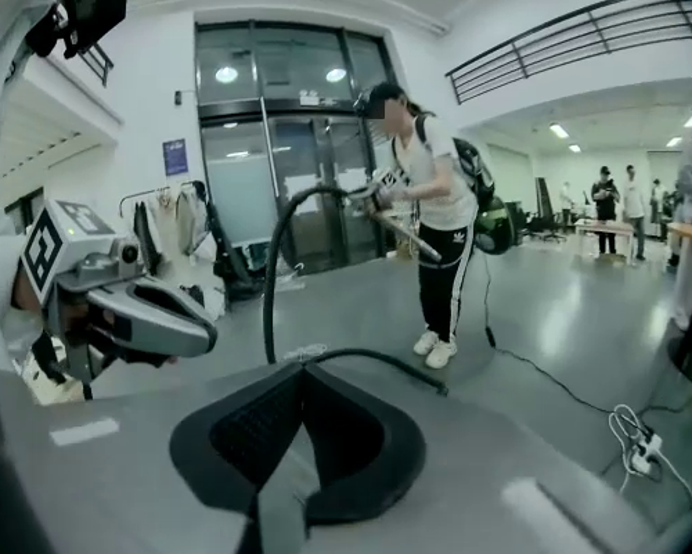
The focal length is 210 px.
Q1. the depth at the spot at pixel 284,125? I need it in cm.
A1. 251.0 cm

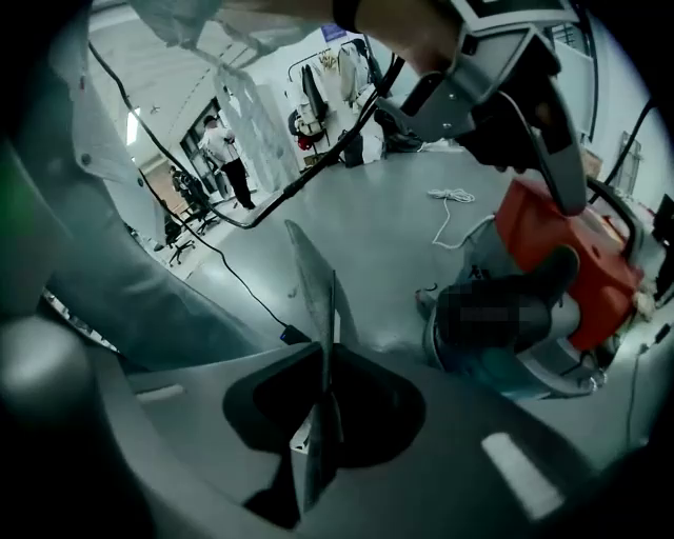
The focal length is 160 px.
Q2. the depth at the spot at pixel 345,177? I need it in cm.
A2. 159.6 cm

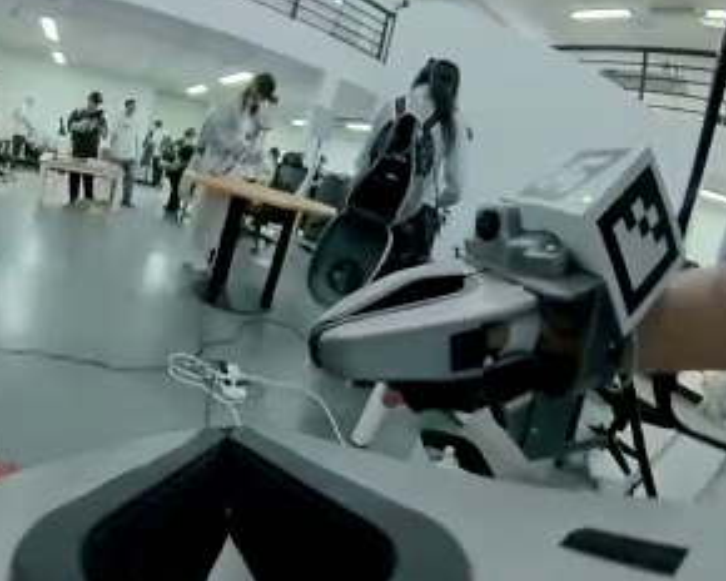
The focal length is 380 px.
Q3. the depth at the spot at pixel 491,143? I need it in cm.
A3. 409.2 cm

